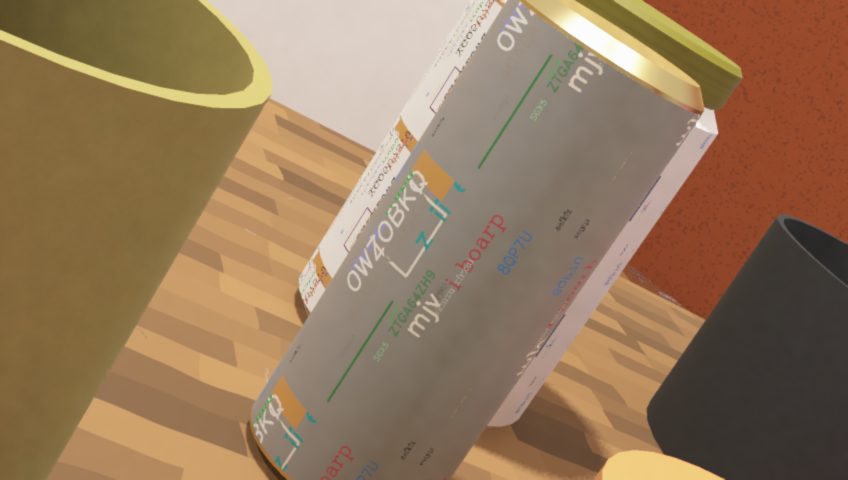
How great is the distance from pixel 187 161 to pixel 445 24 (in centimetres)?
172.6

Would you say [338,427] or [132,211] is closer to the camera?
[132,211]

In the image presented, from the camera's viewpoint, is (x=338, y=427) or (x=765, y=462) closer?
(x=338, y=427)

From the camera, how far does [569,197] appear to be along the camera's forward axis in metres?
0.29

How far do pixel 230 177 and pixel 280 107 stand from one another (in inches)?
5.45

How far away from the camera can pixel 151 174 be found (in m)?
0.16

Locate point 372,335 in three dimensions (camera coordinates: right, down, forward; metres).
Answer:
(-0.012, 0.022, 0.305)

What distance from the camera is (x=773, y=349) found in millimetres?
473

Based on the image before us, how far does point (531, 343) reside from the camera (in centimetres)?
31.0

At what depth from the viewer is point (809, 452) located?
1.493ft

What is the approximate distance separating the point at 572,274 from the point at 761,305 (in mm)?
206

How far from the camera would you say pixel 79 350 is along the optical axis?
0.17 m

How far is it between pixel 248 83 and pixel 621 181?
131 millimetres

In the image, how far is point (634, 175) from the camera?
29.4 cm

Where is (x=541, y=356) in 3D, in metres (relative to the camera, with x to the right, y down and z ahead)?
(0.037, 0.036, 0.406)

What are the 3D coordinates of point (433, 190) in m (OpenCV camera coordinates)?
(0.002, -0.011, 0.299)

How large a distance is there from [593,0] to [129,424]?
172mm

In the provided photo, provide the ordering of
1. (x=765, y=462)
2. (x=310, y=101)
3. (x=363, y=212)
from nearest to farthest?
(x=363, y=212) < (x=765, y=462) < (x=310, y=101)

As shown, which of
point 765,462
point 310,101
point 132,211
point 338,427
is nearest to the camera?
point 132,211

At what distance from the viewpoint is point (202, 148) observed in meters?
0.16

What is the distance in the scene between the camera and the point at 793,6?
369.9 centimetres

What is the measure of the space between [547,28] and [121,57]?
0.354 ft

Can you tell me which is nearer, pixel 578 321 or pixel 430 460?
pixel 430 460
